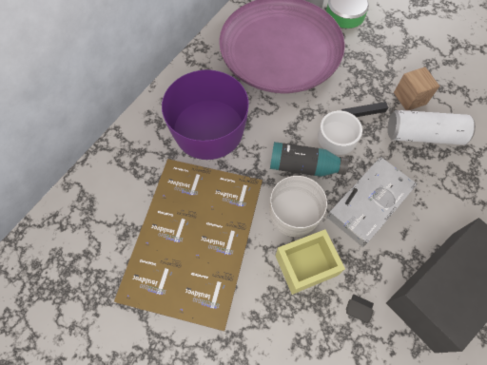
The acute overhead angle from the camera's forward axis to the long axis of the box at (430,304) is 49°.
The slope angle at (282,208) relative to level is 0°.
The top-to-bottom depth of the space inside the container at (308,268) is 40 millimetres.
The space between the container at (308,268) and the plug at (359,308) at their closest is 34 millimetres.
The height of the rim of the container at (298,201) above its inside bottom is 50 millimetres.
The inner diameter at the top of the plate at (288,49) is 248 millimetres.
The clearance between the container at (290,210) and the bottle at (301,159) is 24 millimetres.
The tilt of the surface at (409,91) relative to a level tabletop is 89°.
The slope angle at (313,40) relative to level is 0°.
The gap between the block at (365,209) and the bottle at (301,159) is 23 millimetres.
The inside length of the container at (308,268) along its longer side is 63 millimetres.
